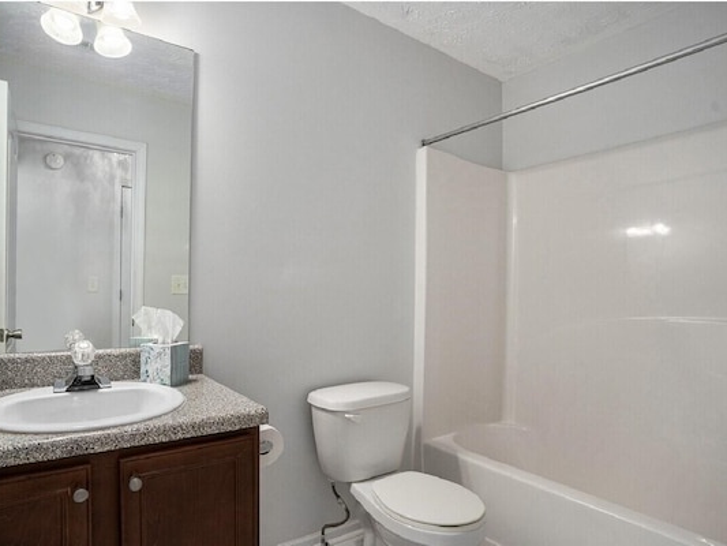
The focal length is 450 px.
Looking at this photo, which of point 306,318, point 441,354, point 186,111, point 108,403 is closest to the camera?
point 108,403

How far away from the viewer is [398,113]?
2.26m

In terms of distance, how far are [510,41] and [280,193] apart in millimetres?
1494

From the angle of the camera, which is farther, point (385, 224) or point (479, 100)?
point (479, 100)

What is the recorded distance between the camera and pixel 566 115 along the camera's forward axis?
100.0 inches

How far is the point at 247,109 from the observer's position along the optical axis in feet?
5.74

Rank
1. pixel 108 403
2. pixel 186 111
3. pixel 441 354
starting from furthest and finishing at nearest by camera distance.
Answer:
pixel 441 354 > pixel 186 111 > pixel 108 403

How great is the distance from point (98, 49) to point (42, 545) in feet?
4.70

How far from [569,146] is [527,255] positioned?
632 mm

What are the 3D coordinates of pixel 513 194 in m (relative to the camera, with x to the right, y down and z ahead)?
(0.89, -0.47, 2.73)

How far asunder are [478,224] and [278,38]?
141 centimetres

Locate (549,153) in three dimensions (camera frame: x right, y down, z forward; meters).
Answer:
(1.05, -0.68, 2.62)

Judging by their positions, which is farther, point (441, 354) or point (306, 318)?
point (441, 354)

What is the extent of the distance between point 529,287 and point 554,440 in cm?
82

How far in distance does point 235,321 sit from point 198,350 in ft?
0.61

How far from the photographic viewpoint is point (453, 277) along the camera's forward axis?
7.96ft

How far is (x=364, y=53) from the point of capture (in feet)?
6.99

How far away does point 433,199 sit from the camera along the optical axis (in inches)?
92.0

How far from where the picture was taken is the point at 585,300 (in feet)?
7.86

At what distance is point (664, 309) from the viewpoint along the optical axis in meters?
2.14

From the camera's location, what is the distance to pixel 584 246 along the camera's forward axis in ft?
7.90

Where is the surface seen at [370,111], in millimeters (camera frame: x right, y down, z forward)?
(29, -777, 2153)

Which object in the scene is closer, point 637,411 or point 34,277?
point 34,277
